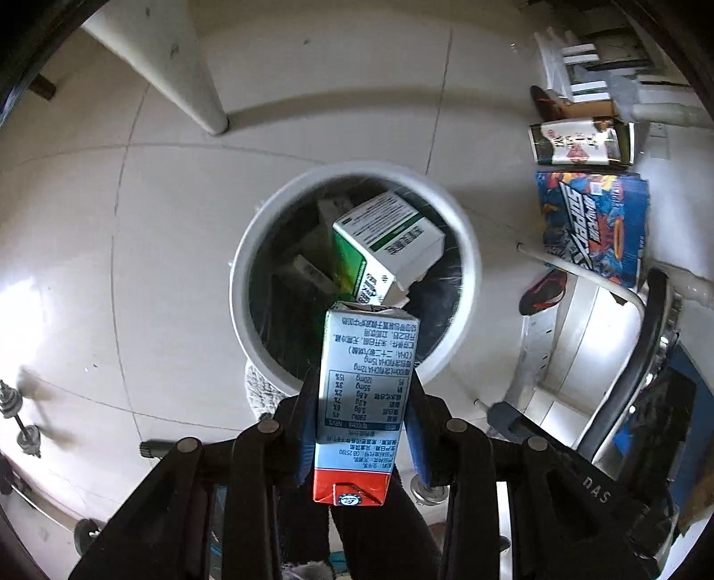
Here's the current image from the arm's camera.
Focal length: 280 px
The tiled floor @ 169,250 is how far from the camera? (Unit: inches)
The tiled floor @ 169,250 sits about 15.7 in away.

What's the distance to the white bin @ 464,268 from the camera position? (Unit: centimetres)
The white bin @ 464,268 sits about 27.7 cm away.

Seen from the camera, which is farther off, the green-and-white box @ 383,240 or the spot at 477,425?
The spot at 477,425 is further away.

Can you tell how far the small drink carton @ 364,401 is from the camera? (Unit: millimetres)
Close to 94 mm.

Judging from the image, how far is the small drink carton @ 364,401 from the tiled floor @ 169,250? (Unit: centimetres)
Straight line: 47.8 cm.

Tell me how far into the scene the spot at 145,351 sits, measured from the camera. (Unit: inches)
I'd estimate 17.1 in.

